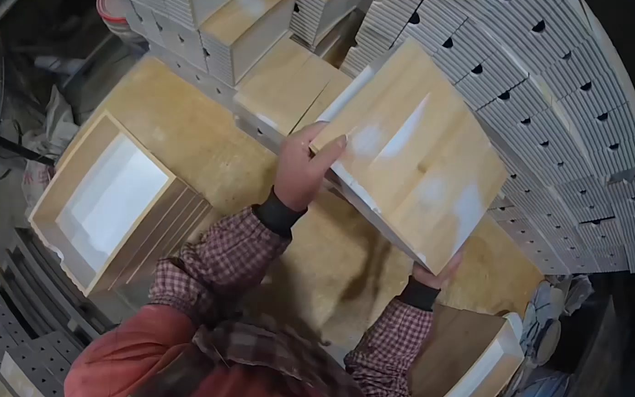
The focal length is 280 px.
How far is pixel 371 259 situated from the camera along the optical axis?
2.097 feet

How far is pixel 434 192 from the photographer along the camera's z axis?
0.332 m

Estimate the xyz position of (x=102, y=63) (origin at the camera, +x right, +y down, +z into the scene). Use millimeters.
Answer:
(-1153, -719, 1064)

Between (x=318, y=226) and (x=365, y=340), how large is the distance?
0.289 metres

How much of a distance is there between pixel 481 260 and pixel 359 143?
60.7 centimetres

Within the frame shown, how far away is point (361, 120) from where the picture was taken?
29.6 centimetres

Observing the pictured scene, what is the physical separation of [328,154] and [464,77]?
0.300m

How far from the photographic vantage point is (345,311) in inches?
23.92

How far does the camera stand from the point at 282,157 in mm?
297

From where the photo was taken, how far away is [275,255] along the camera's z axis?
1.020 feet

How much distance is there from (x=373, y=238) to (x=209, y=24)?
0.550 meters

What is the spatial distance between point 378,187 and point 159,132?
508 millimetres

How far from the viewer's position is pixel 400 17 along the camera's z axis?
35.8 cm

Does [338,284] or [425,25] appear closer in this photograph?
[425,25]

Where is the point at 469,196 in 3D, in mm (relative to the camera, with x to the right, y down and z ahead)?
(208, 2, 345)

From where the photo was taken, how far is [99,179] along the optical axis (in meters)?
0.304

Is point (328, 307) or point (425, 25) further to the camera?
point (328, 307)

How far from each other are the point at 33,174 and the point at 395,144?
1388 mm

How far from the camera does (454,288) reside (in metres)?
0.680

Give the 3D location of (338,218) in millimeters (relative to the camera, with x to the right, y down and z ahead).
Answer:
(48, 44, 638)
